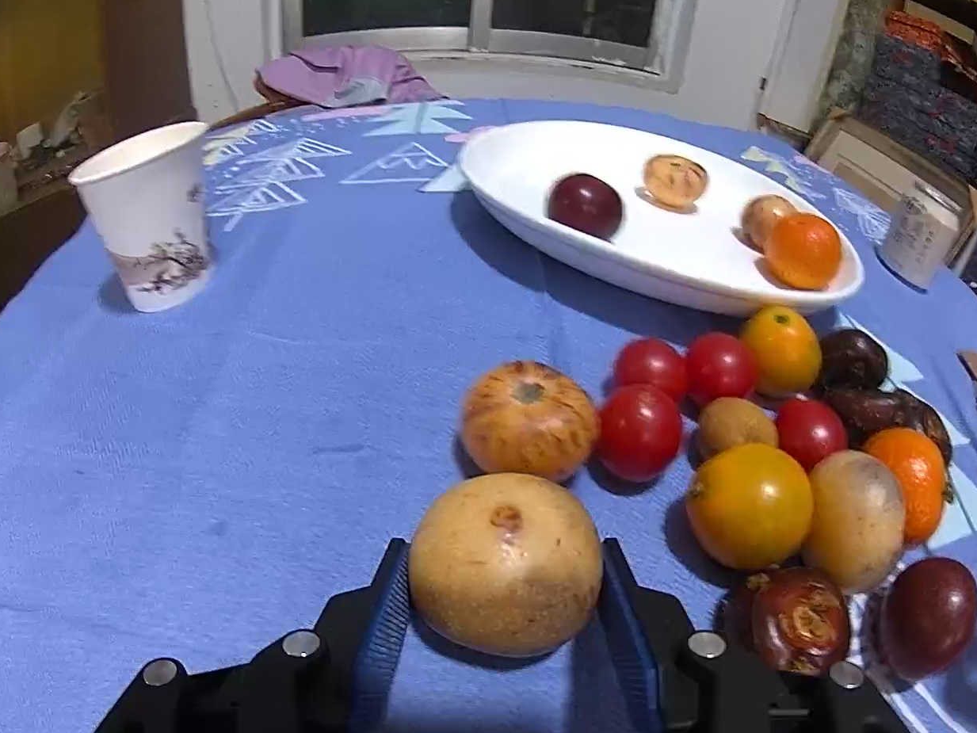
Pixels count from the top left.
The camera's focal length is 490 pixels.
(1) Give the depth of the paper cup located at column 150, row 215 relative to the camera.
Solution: 6.3 inches.
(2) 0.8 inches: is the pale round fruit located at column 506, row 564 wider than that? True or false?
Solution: True.
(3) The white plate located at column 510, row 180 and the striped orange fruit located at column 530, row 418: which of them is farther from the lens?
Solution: The white plate.
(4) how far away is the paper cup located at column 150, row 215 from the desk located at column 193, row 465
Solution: 4.8 inches.
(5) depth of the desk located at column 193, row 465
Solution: 5.5 inches.
